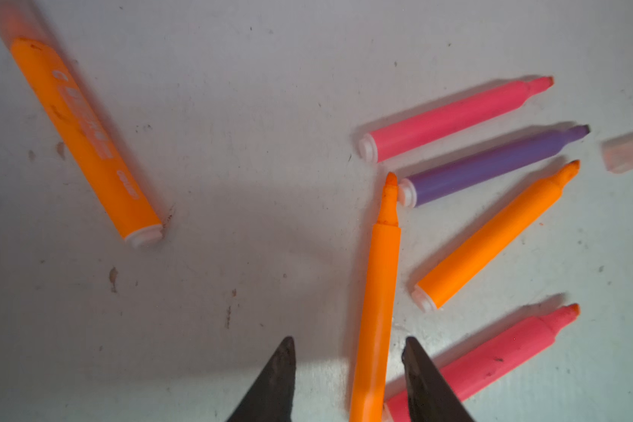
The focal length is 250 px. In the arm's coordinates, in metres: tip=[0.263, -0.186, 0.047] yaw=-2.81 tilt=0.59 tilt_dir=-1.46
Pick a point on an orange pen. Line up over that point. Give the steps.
Orange pen: at (376, 300)
Spot straight below the gripper: (336, 321)
Error right in the image ≈ 0.018 m
Error up in the image ≈ 0.013 m
Image right, in the arm's axes = (cos(yaw), sin(yaw)) = (cos(-2.81), sin(-2.81)) = (-0.946, -0.326)
Image up, in the arm's axes = (-sin(yaw), cos(yaw)) = (0.326, -0.946)
Move = error right · image right + error up · image up = 0.018 · (-0.946, -0.326) + 0.013 · (0.326, -0.946) = (-0.013, -0.018) m
Target = tip + move = (0.263, -0.186) + (-0.013, -0.018) = (0.250, -0.204) m
Length of the move = √((-0.013)² + (-0.018)²) = 0.022 m
Lined up to begin with (within 0.02 m)? 0.022 ≥ 0.02, so no
